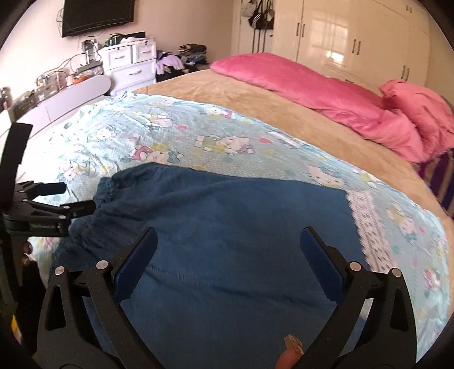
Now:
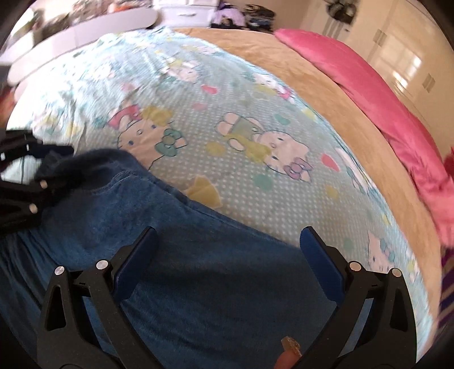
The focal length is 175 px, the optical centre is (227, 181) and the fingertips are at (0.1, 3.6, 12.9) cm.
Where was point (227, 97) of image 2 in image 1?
[193, 128]
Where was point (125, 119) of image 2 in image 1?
[142, 153]
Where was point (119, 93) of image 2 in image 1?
[129, 142]
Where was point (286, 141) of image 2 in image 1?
[234, 139]
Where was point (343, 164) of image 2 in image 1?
[275, 138]
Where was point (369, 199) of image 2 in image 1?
[301, 150]
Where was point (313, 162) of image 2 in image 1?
[254, 143]
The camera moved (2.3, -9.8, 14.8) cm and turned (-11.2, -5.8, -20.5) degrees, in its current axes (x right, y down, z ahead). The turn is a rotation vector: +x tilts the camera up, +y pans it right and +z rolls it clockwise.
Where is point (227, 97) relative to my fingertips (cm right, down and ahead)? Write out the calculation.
Match in image 1: (193, 128)
Lens distortion: too large to triangulate
Depth by eye ≈ 24.4 cm
Right of the camera ≈ 0.0 cm
Down from the camera ≈ -12.8 cm
Offset = (right, down, depth) - fingertips = (0.0, -12.8, 24.4) - (0.1, 3.6, 12.9) = (-0.1, -16.4, 11.5) cm
Is that point where the fingertips would close? no
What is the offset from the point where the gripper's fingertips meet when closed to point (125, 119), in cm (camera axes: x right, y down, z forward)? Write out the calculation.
Match in image 1: (142, 153)
Lens distortion: too large to triangulate
Depth by eye ≈ 18.1 cm
Right of the camera ≈ -12.6 cm
Down from the camera ≈ -7.8 cm
Offset = (right, down, depth) - fingertips = (-12.6, -7.8, 18.1) - (0.1, 3.6, 12.9) = (-12.7, -11.4, 5.2) cm
Is that point where the fingertips would close? no
